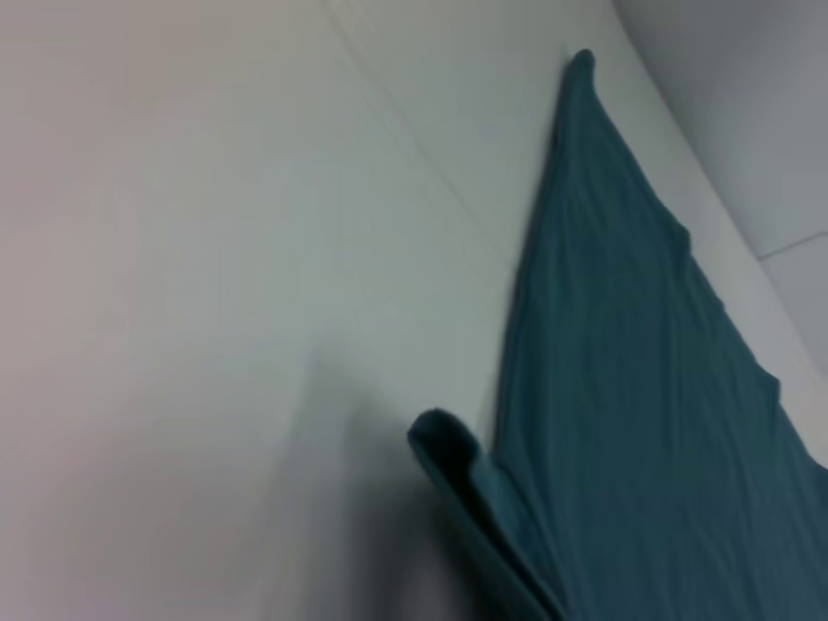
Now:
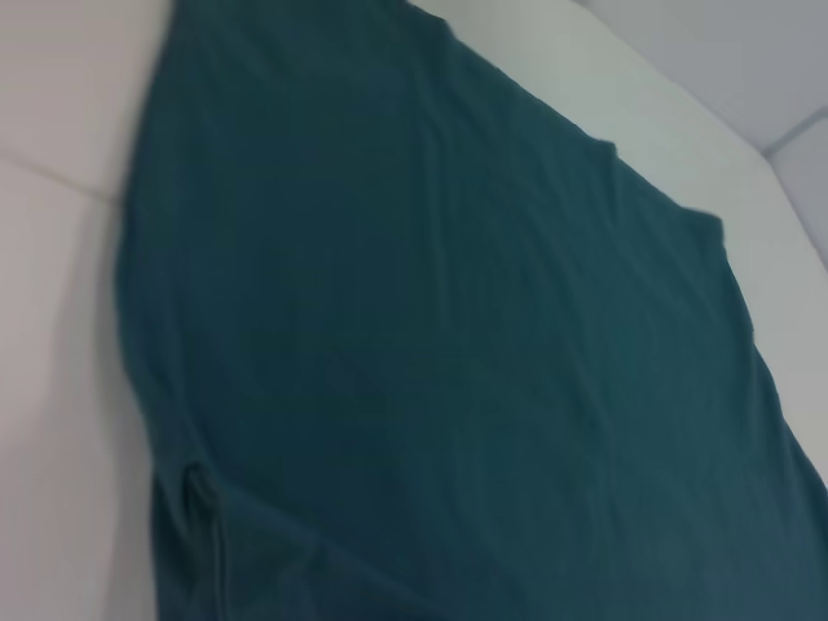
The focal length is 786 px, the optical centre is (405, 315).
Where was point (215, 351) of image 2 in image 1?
[560, 404]
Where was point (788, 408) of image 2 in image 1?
out of view
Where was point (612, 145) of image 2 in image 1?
[776, 383]
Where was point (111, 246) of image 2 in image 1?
[512, 300]
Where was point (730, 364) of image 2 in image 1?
out of view
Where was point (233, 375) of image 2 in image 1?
[568, 428]
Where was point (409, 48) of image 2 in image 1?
[664, 244]
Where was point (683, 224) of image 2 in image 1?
[816, 477]
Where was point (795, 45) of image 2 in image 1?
out of view
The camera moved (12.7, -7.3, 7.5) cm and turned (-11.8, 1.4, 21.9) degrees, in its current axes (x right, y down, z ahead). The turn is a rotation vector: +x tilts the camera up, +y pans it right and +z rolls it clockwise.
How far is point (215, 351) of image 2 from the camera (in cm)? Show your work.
Same point in image 1: (560, 404)
Lens distortion: small
With the camera's turn undone = (560, 404) rotated by (11.8, -1.4, -21.9) degrees = (533, 185)
Shift in x = 533 - 215 = 318 px
Pixels from centre = 533 - 405 = 128 px
Depth = (focal length × move right - pixels from centre × move ahead) / shift = (786 × 12.7 - 128 × 7.5) / 318 = (9982.2 - 960) / 318 = 9022.2 / 318 = 28.4 cm
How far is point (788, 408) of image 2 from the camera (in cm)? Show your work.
Same point in image 1: out of view, so can't triangulate
Depth ≈ 62.6 cm
